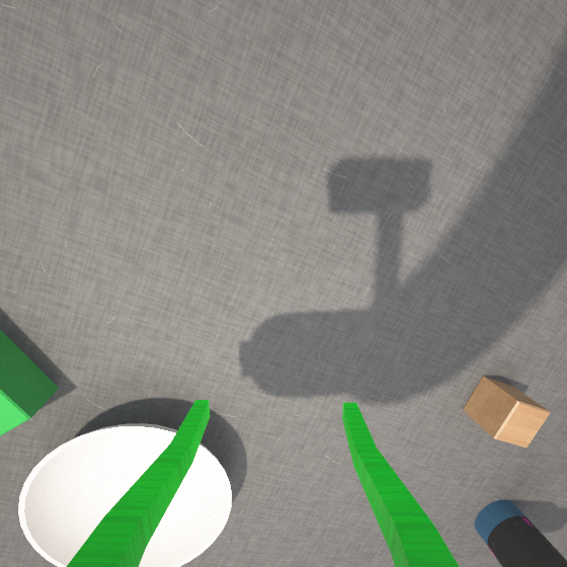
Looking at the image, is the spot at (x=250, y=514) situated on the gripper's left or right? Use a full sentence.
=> Relative to the end effector, the spot at (x=250, y=514) falls on the left.
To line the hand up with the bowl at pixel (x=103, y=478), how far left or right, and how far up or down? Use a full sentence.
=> Lining the jaws up with the bowl at pixel (x=103, y=478) requires a translation of 11.5cm to the left and 8.1cm down.
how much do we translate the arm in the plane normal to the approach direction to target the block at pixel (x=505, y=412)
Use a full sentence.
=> The gripper is lined up with the block at pixel (x=505, y=412) once it moves 15.5cm to the right and 4.5cm down.
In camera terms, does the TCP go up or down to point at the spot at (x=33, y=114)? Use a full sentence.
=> Pointing the TCP at the spot at (x=33, y=114) means moving it in the image up.
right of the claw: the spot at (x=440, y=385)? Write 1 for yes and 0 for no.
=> 1
